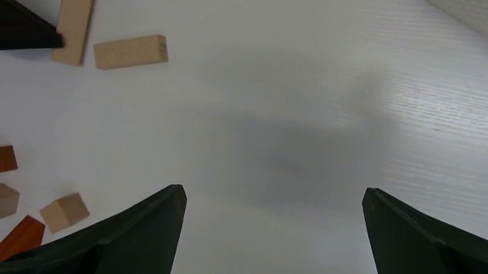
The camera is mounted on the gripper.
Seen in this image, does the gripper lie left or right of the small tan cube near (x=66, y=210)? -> Right
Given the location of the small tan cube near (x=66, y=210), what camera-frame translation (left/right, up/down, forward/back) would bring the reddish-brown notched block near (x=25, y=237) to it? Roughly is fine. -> Right: 7 cm, up: 4 cm and back: 3 cm
